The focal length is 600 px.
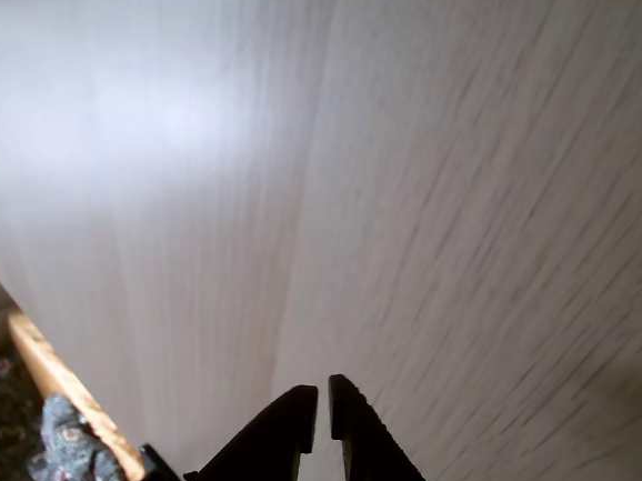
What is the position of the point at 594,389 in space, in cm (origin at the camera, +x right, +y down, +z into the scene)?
(9.8, 5.4, 21.3)

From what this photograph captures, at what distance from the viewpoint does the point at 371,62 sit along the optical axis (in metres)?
0.235

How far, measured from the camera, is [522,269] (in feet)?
0.716

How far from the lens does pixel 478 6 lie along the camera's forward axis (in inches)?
7.56

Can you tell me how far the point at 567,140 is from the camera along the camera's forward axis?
187 millimetres

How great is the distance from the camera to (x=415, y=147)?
0.235 meters

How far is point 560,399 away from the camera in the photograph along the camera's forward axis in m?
0.228

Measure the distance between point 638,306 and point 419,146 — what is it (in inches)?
3.80

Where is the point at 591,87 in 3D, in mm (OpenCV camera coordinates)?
(81, -46, 175)

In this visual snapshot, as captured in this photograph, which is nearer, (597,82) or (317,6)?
(597,82)

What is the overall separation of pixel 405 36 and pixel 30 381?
3110 mm

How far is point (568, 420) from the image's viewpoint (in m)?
0.228

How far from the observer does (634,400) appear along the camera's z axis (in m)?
0.202

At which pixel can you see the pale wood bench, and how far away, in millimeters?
(433, 193), 237 millimeters

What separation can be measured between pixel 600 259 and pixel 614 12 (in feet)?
0.252

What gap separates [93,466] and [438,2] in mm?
2625
